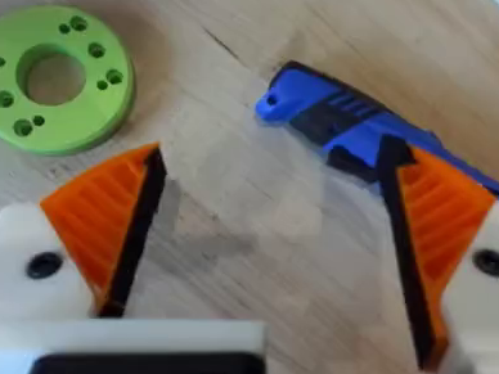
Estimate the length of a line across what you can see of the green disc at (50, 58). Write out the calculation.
Actual span ≈ 9.0 cm
Edges: (50, 7), (50, 153)
Apparent span = 153 - 7 = 146 px
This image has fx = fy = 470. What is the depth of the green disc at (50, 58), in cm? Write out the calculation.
Depth = focal length × actual span / apparent span = 470 × 9.0 / 146 = 29.0 cm
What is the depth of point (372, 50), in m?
0.354
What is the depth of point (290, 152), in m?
0.318
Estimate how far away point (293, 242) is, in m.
0.303
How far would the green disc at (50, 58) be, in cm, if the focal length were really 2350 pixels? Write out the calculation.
Depth = focal length × actual span / apparent span = 2350 × 9.0 / 146 = 144.9 cm
